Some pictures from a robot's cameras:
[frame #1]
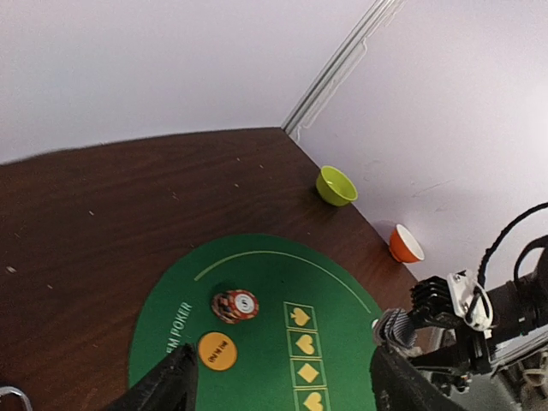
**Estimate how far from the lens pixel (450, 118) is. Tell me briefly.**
It's about 0.619 m away.

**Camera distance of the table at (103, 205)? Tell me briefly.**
The table at (103, 205) sits about 0.353 m away.

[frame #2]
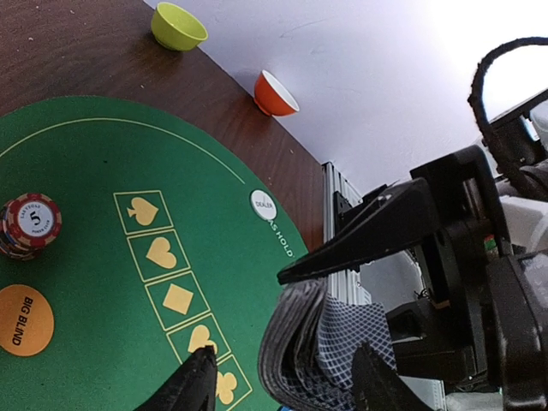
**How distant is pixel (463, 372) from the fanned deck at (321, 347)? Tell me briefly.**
roughly 0.069 m

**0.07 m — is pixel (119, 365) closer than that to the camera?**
No.

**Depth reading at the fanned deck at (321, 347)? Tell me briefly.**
Its depth is about 0.089 m.

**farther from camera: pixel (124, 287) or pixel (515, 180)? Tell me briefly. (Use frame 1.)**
Pixel (515, 180) sits farther back.

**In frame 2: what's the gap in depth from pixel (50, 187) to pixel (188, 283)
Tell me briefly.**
About 0.069 m.

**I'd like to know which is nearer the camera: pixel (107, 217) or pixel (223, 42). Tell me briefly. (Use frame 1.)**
Pixel (107, 217), by the look of it.

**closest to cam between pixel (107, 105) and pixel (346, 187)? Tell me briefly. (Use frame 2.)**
The closer one is pixel (107, 105).

